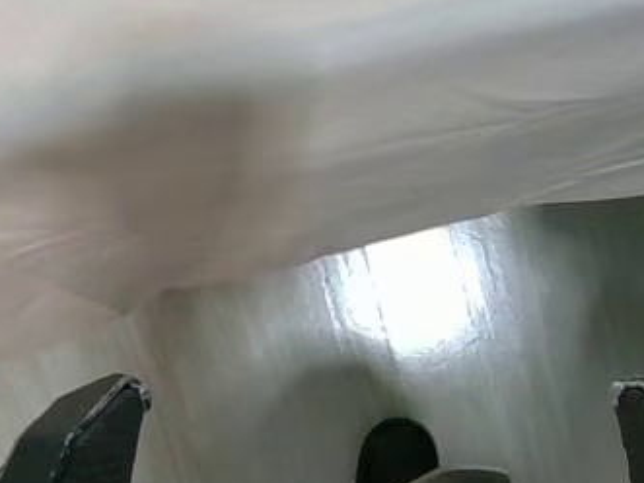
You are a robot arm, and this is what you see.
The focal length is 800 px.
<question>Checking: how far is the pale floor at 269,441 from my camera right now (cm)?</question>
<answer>~64.9 cm</answer>
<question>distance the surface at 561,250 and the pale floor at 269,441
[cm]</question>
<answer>~29.2 cm</answer>
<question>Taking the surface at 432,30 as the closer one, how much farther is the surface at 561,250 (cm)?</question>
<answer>~43.6 cm</answer>
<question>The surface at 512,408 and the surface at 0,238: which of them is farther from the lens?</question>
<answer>The surface at 512,408</answer>
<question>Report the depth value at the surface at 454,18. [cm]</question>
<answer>~22.3 cm</answer>
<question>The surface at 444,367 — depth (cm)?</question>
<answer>~65.9 cm</answer>
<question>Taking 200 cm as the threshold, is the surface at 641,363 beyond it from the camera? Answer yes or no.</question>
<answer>No</answer>
